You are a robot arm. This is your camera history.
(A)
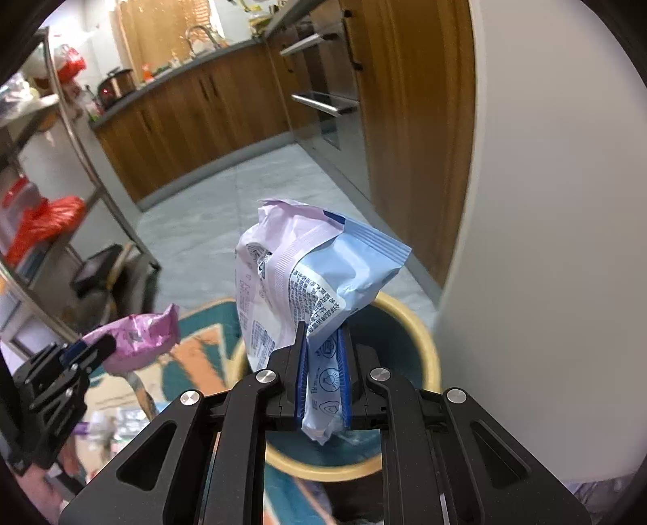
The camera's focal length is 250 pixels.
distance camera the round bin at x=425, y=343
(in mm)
Roughly 269 millimeters from the viewpoint.
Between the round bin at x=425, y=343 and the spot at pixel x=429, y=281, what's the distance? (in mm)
About 320 millimeters, straight-line.
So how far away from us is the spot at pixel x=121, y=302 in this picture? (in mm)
Roughly 659 millimeters.
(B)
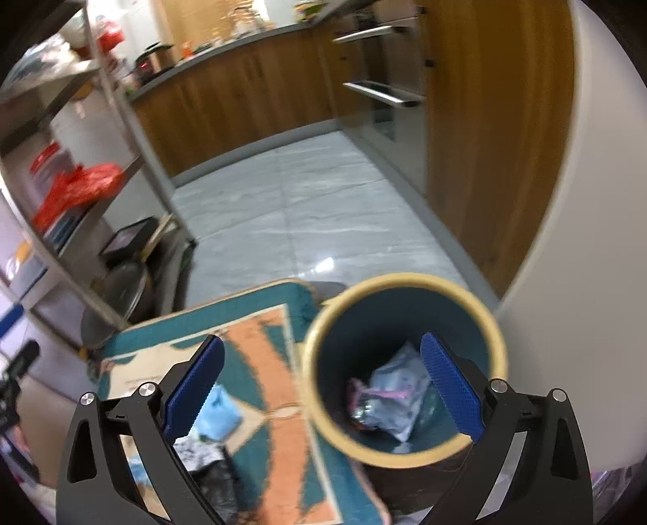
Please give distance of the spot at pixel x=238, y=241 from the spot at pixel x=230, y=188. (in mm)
Close to 492 millimeters.
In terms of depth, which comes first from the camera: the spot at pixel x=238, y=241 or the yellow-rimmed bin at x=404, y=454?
That's the yellow-rimmed bin at x=404, y=454.
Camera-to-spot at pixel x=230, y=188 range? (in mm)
Estimated at 1235 millimeters.
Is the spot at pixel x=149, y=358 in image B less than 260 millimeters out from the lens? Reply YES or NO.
NO.
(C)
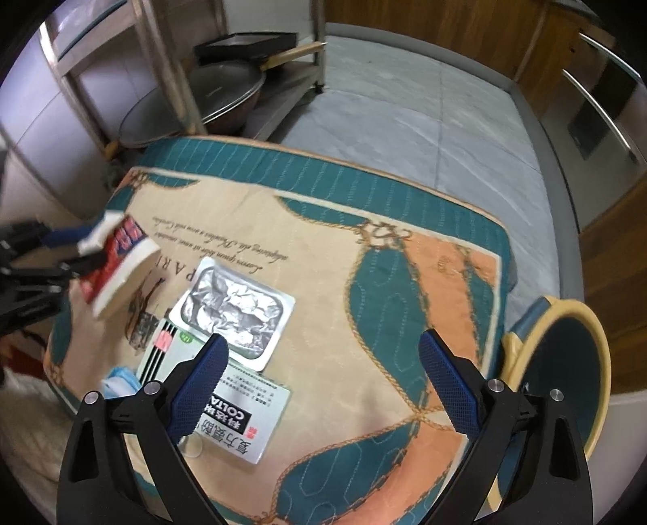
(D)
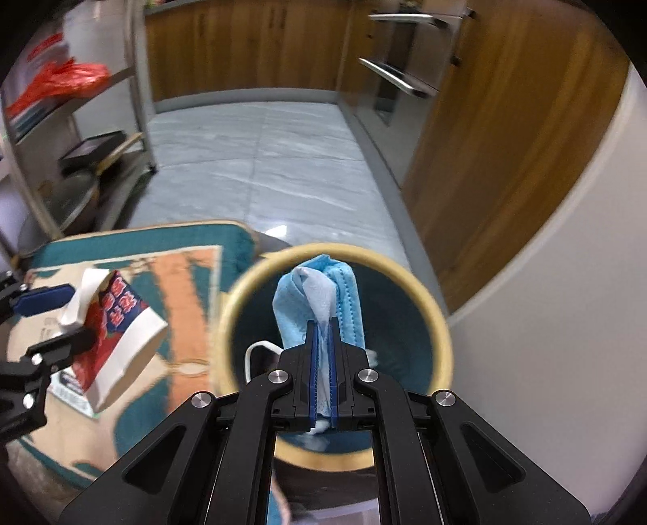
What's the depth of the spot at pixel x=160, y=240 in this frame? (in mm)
Roughly 314 millimeters from the viewpoint.
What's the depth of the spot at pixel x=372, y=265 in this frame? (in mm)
Looks like 312 millimeters.
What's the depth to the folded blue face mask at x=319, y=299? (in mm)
About 116 millimeters from the camera.
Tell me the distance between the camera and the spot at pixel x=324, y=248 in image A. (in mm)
Maybe 122 millimeters.
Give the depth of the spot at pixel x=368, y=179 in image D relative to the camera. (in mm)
Close to 870 millimeters.
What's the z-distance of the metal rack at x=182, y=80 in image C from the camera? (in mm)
Looks like 203 millimeters.
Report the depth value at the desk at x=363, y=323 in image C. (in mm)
199 millimeters from the camera.
